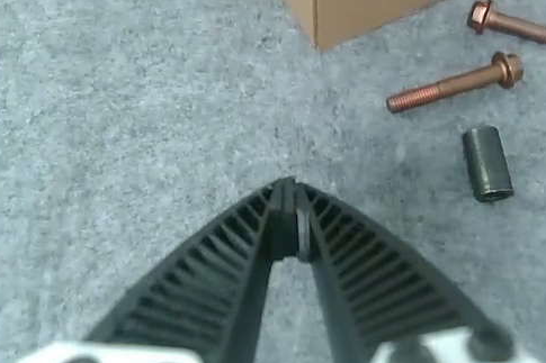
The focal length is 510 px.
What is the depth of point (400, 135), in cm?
26.7
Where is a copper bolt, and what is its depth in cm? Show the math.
Position in the image: (503, 72)
Edges: (397, 93), (522, 66)
Size in the image = √((522 - 397)² + (93 - 66)²) = 128 px
Actual size ≈ 6.7 cm
Depth = focal length · actual size / size in the image = 510 · 6.7 / 128 = 26.7 cm
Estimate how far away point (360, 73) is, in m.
0.286
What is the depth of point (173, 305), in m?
0.087
